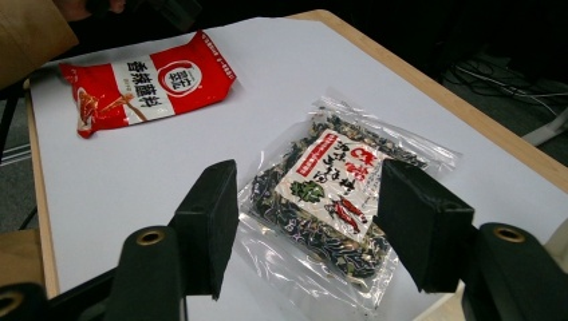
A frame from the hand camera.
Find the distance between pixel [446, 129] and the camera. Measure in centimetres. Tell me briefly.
Roughly 40.2 centimetres from the viewpoint.

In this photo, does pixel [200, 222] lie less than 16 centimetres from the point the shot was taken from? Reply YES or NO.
YES

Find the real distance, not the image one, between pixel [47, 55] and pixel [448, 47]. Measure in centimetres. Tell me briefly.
That's roughly 168.9 centimetres.

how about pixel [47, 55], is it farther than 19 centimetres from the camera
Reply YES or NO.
YES

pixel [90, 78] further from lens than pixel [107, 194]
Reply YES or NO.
YES

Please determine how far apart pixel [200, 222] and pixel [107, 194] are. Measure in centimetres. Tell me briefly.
Best guess: 29.1 centimetres.

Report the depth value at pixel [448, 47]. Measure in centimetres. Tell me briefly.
About 150.9 centimetres from the camera.

